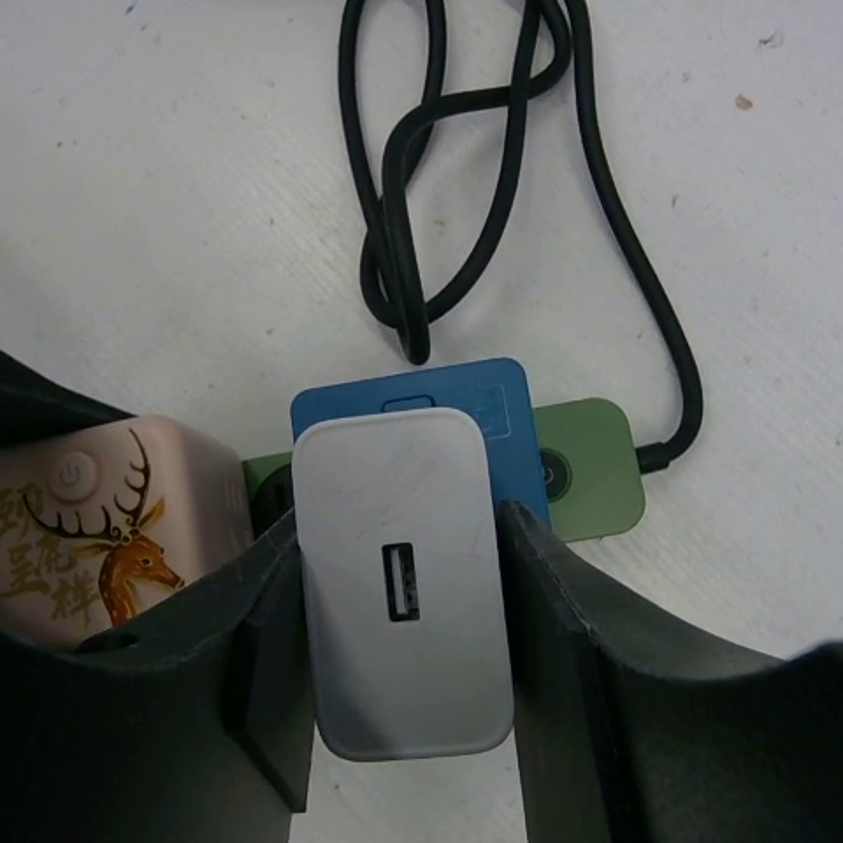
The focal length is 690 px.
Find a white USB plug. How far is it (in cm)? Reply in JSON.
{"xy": [403, 606], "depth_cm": 11.2}
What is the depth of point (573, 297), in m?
0.260
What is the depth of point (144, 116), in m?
0.276
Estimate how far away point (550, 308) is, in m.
0.260
